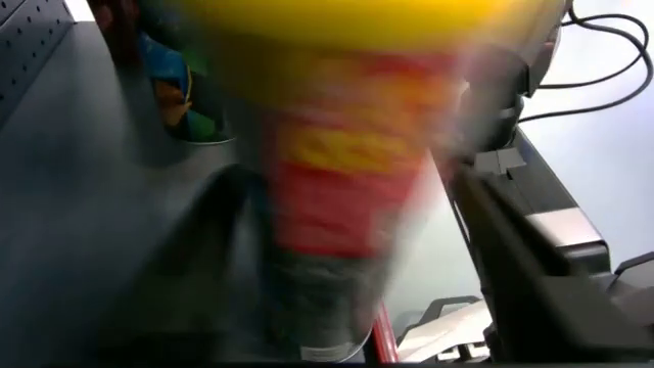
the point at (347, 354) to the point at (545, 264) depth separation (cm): 8.7
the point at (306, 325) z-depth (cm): 14.2
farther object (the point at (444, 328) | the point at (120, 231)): point at (444, 328)
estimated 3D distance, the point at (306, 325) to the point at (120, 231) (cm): 16.6
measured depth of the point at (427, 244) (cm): 120.2
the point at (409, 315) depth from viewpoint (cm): 104.9
